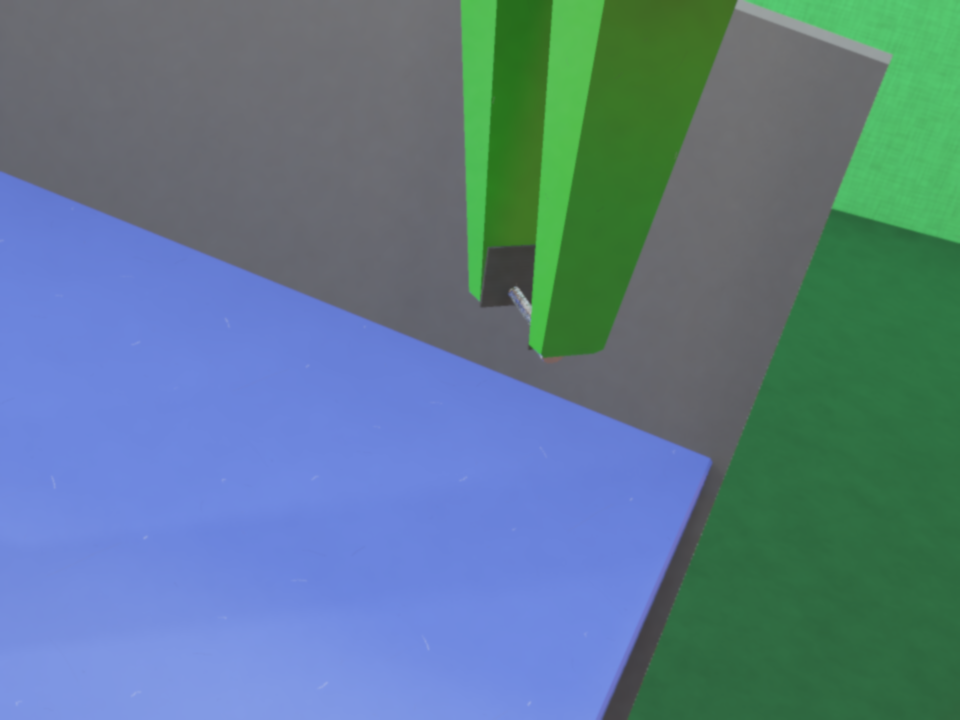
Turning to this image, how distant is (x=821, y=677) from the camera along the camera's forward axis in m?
2.499

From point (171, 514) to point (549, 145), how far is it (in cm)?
58.5

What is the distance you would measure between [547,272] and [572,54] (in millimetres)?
51

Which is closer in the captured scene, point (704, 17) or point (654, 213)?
point (704, 17)

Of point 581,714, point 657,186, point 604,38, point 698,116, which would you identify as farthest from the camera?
point 698,116

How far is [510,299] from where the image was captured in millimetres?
446

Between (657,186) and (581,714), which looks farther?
(581,714)

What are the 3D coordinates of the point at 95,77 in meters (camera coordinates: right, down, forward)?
(-0.243, -0.178, 1.156)

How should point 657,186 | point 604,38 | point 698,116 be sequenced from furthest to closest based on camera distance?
point 698,116
point 657,186
point 604,38

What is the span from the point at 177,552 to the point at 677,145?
22.51 inches

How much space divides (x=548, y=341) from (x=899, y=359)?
308.7 centimetres

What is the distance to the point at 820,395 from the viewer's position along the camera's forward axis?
3.202 meters

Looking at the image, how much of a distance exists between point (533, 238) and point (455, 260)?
69.0 centimetres

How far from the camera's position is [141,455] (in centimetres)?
97.9

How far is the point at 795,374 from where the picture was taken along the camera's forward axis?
10.648 feet

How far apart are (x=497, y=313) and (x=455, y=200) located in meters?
0.076

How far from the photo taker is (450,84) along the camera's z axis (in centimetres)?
108.3

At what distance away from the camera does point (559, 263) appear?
0.404m

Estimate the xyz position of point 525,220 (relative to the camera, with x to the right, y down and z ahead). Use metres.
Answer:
(0.011, -0.033, 0.439)

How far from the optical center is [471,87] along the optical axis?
429 mm

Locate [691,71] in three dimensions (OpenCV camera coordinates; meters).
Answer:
(0.045, -0.061, 0.388)

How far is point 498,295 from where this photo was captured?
1.455 ft

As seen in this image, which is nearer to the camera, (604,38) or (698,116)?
(604,38)
